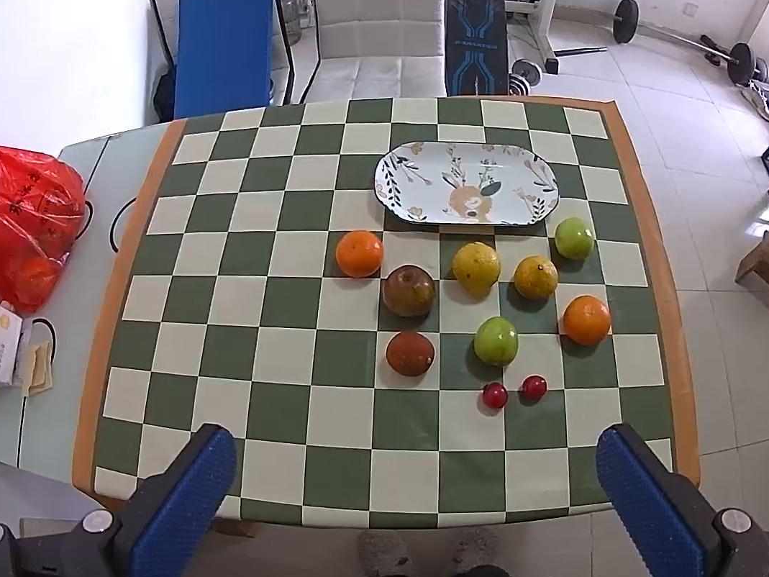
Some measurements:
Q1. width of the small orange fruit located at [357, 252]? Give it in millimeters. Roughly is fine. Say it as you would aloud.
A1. Sixty millimetres

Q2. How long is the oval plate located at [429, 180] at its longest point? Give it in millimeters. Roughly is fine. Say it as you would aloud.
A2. Two hundred seventy-three millimetres

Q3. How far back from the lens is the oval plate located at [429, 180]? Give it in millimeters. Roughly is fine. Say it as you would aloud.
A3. Six hundred forty-six millimetres

